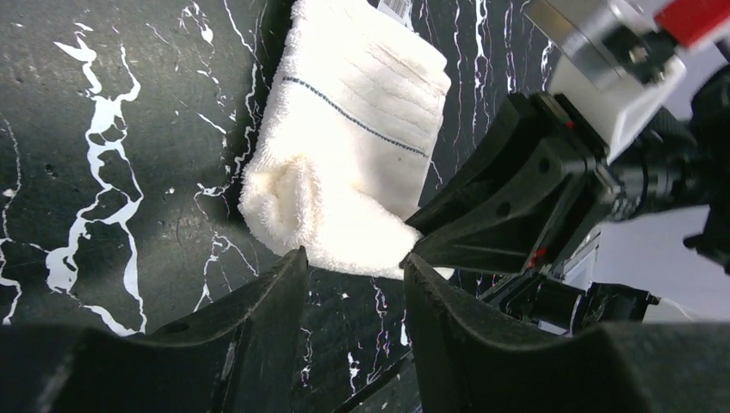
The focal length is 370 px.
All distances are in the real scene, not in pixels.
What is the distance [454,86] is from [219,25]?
0.705 feet

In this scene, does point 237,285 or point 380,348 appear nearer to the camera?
point 237,285

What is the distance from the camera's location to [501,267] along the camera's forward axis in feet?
0.792

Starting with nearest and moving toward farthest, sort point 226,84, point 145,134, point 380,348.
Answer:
1. point 145,134
2. point 226,84
3. point 380,348

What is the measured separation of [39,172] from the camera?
153mm

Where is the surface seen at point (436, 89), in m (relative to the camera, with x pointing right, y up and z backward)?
(0.060, 0.093, -0.288)

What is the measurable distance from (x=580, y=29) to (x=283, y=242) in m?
0.162

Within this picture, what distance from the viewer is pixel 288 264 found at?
0.124 m

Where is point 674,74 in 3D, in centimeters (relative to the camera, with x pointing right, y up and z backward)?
(13.3, 5.7, -15.4)

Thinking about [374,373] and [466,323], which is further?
[374,373]

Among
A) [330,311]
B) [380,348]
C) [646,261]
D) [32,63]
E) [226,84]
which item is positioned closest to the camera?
[32,63]

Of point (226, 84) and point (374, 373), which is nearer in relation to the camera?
point (226, 84)

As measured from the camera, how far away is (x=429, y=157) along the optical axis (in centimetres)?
30.0

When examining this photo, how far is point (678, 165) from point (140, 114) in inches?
11.31

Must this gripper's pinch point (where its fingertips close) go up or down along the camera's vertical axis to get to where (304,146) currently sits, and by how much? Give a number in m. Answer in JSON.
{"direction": "up", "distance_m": 0.056}

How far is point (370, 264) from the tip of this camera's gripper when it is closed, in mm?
64

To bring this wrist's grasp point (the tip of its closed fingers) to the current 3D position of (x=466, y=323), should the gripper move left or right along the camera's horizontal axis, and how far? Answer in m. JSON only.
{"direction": "right", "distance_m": 0.024}

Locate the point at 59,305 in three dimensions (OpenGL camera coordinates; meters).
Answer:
(-0.135, -0.043, -0.166)

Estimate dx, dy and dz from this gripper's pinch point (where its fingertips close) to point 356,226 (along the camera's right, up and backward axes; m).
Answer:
(0.001, 0.010, -0.050)

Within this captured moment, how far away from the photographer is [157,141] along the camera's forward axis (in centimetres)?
18.2

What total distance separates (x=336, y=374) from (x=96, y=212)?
0.690ft

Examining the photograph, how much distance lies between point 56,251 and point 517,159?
23.5 centimetres

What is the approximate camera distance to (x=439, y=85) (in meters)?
0.289

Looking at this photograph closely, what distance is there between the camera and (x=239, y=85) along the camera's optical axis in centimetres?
20.4

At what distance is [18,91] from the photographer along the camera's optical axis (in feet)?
0.476

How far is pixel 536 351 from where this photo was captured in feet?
0.143

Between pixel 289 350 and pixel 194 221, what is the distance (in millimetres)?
112
